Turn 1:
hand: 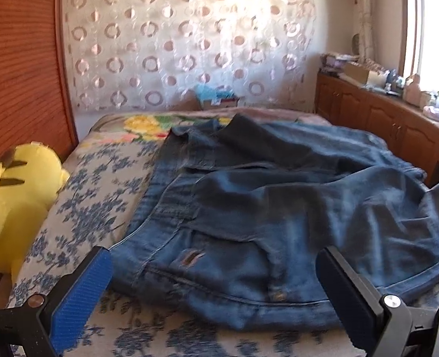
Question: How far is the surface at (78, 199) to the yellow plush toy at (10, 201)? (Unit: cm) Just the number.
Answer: 30

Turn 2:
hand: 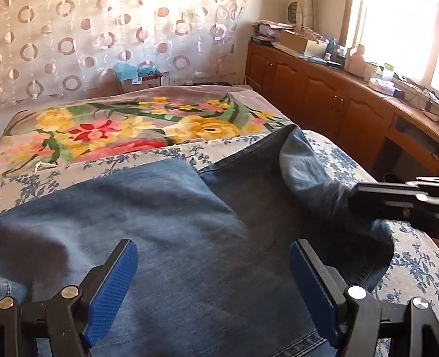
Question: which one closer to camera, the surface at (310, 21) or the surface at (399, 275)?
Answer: surface at (399, 275)

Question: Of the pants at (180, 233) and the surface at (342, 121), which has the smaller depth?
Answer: pants at (180, 233)

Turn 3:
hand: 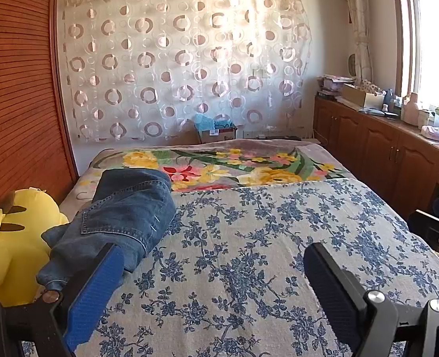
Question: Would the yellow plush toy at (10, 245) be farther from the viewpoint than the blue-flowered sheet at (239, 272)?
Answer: Yes

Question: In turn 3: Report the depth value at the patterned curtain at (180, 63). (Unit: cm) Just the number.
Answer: 179

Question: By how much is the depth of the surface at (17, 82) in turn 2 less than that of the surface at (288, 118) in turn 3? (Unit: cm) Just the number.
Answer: 85

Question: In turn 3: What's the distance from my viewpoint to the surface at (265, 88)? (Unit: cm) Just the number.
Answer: 197

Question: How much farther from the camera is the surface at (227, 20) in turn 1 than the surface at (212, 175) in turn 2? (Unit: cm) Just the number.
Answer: 136

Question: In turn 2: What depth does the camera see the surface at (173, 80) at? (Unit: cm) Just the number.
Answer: 183

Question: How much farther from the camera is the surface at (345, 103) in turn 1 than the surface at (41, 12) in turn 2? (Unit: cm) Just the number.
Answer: 64

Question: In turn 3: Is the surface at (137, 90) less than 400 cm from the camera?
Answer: Yes

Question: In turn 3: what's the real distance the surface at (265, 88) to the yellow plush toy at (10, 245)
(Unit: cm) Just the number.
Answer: 202

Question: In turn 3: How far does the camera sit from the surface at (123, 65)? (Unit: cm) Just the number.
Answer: 172

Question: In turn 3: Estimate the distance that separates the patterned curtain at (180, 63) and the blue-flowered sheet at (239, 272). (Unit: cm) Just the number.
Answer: 185

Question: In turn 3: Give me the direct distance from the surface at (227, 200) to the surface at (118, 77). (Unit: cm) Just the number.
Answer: 176

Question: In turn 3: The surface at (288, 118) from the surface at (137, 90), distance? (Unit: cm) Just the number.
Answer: 134

